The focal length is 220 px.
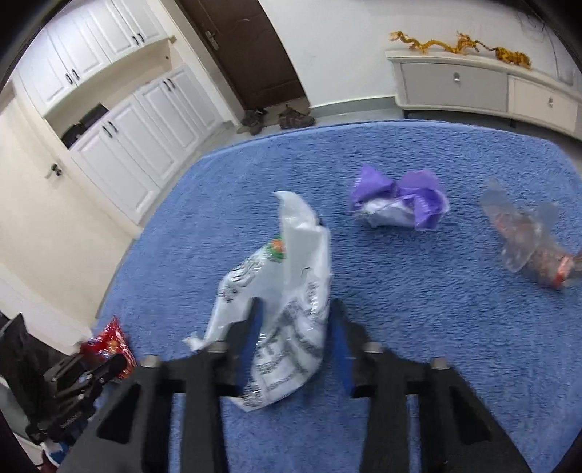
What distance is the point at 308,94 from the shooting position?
124.7cm

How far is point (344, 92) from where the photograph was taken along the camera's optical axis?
3.787 feet

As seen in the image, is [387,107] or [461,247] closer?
[461,247]

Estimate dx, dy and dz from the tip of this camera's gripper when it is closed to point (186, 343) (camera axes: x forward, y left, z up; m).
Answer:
(0.021, 0.088, -0.039)

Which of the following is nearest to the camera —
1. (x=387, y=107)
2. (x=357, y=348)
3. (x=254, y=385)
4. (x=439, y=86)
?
(x=357, y=348)

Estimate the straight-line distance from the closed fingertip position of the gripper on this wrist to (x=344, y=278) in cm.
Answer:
3.4

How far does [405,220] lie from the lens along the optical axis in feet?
0.396

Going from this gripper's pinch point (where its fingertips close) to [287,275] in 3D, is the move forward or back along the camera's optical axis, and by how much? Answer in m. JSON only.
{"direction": "back", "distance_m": 0.024}

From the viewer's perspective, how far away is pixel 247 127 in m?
1.812

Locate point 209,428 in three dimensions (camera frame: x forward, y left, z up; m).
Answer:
(0.040, 0.022, -0.045)

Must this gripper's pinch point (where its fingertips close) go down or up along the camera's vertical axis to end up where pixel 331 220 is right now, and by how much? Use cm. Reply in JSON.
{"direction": "up", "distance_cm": 5.7}

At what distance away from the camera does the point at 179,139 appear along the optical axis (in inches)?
66.13

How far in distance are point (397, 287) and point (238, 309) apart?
0.287 feet

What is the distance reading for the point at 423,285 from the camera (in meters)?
0.112

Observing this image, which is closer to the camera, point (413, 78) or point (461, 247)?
point (461, 247)

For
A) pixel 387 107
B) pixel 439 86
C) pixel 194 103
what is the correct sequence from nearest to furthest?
pixel 439 86 < pixel 387 107 < pixel 194 103

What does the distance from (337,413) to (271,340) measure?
0.175 feet

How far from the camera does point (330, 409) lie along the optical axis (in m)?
0.094

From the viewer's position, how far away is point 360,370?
0.214 feet

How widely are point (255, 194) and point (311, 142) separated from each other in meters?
0.092

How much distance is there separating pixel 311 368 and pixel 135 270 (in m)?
0.273

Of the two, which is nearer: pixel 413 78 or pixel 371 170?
pixel 371 170

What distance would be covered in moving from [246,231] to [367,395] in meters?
0.162

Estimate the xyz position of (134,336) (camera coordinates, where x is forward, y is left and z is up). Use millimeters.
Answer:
(179, 171, -93)

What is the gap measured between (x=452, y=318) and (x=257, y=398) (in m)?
0.111

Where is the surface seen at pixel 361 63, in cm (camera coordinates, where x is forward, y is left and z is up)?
(93.3, -38.1, 107.4)

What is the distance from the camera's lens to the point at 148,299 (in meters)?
0.201
